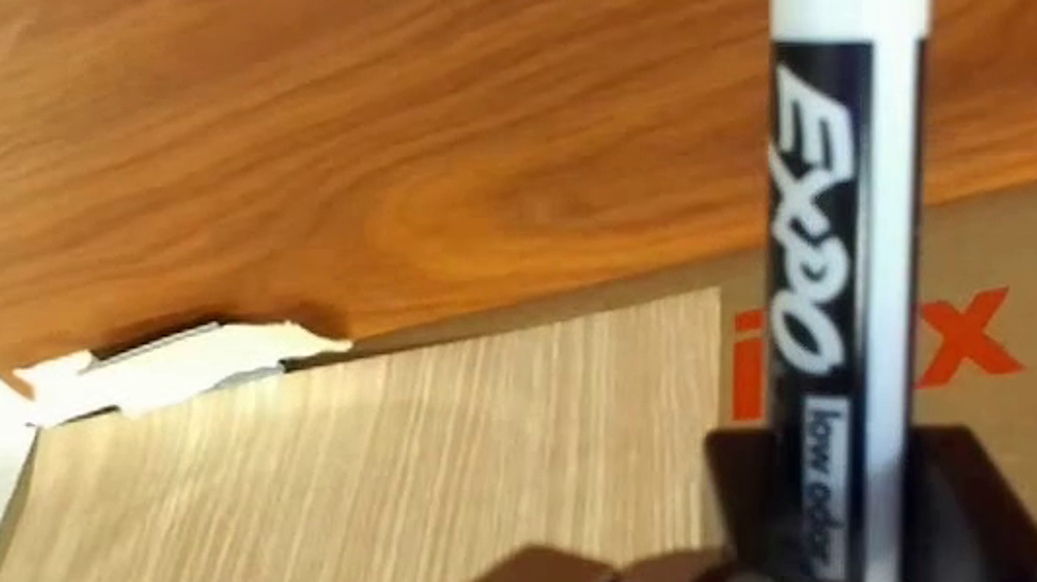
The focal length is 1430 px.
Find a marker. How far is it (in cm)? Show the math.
Location: (851, 218)
Edges: (770, 178), (916, 184)
Apparent span = sqrt((916 - 770)^2 + (184 - 178)^2) = 146 px
True span ≈ 1.5 cm
Depth = focal length * true span / apparent span = 1430 * 1.5 / 146 = 14.7 cm
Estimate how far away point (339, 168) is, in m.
0.338
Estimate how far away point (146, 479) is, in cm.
40.0
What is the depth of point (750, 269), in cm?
34.6
